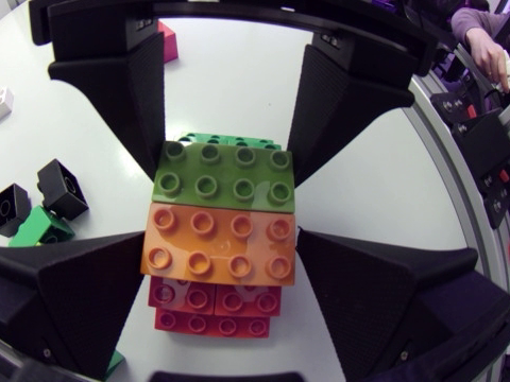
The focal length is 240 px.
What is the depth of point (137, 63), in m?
0.069
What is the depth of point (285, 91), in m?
0.209
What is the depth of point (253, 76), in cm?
21.6
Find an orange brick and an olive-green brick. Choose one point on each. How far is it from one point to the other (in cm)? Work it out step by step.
Orange brick: at (220, 243), depth ≈ 9.3 cm
Olive-green brick: at (223, 183), depth ≈ 10.4 cm
Difference in the image plane ≈ 2.4 cm
Depth difference = 10.4 - 9.3 = 1.1 cm
Total distance = sqrt(difference in the image plane^2 + depth difference^2) = sqrt(2.4^2 + 1.1^2) = 2.6 cm
